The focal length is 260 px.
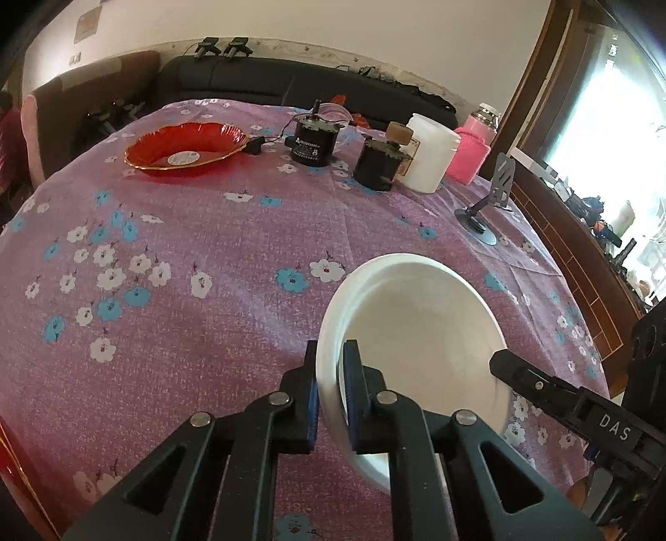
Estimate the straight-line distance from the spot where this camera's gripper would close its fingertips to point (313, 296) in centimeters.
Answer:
5.8

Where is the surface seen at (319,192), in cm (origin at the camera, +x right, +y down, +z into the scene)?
(-1.4, -9.7, 27.2)

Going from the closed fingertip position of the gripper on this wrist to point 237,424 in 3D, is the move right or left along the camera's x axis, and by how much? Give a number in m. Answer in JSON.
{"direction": "left", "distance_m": 0.030}

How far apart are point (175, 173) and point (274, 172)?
119 millimetres

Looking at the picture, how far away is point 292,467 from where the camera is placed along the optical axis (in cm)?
10.5

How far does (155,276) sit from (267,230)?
10.1 cm

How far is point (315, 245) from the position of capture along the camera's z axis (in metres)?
0.216

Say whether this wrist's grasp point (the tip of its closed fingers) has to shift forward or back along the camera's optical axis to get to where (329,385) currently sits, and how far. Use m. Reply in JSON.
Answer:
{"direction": "back", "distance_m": 0.040}

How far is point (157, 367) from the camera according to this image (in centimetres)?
11.6

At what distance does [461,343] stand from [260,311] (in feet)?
0.440

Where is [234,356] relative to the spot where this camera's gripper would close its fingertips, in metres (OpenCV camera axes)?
(-0.056, 0.010, 0.006)

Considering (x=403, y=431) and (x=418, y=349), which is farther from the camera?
(x=418, y=349)

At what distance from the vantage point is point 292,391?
84 mm

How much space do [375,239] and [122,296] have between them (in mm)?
225

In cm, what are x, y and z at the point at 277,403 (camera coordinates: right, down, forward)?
(-1.8, 4.0, 7.5)

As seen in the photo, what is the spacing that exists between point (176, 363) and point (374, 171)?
0.297m

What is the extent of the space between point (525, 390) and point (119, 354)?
0.244m

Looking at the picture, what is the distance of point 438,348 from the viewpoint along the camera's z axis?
0.149 meters

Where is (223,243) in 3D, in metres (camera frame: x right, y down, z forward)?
(-0.086, -0.029, 0.188)

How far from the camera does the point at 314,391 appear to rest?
8.5cm

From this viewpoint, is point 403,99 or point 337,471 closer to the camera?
point 337,471

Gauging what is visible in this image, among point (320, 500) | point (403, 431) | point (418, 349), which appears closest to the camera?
point (403, 431)

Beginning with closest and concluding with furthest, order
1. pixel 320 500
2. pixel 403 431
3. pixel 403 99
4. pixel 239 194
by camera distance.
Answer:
pixel 403 431, pixel 320 500, pixel 239 194, pixel 403 99

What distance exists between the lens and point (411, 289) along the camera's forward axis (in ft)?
0.478

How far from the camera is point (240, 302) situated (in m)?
0.160

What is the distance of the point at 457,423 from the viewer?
0.207 ft

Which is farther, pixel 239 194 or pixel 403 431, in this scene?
pixel 239 194
